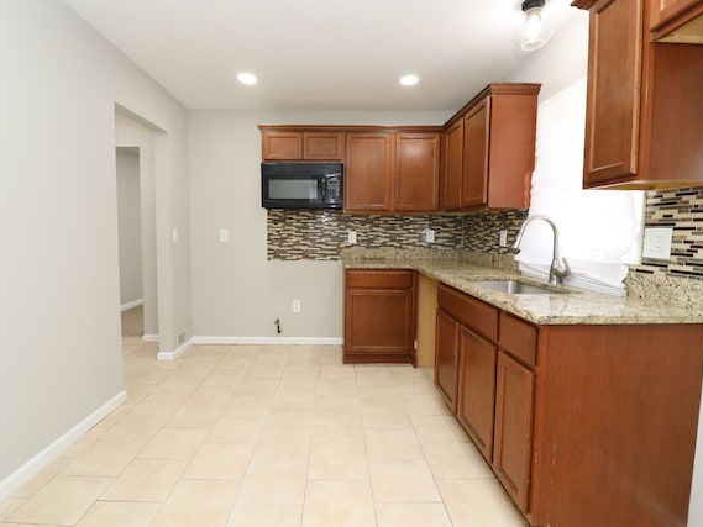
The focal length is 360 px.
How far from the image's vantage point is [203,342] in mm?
3648

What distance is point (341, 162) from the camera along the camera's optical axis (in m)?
3.26

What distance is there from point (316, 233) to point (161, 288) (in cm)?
152

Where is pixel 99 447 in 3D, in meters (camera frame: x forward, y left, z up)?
(1.89, 1.35, -0.99)

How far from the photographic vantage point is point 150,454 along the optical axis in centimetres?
184

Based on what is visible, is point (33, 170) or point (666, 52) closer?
point (666, 52)

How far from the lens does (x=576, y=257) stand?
1988 millimetres

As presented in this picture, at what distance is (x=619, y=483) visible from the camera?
134cm

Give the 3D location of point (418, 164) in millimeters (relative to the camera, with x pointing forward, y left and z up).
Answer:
(3326, -594, 891)

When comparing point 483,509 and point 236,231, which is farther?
point 236,231

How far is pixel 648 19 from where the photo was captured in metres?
1.22

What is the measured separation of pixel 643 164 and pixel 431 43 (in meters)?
1.57

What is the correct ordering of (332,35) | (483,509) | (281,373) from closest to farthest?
1. (483,509)
2. (332,35)
3. (281,373)

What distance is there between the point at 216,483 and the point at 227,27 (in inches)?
95.7

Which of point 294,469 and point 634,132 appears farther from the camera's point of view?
point 294,469

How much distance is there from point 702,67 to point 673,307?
84 centimetres

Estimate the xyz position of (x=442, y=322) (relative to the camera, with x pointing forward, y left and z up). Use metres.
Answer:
(2.32, -0.57, -0.37)

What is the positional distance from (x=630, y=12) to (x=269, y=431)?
2447 mm

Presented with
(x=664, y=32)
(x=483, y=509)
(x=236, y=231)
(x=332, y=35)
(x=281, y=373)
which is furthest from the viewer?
(x=236, y=231)

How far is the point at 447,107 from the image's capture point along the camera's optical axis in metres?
3.55

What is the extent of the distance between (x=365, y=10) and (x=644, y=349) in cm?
201

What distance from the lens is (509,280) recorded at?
7.55 feet

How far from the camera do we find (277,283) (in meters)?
3.67
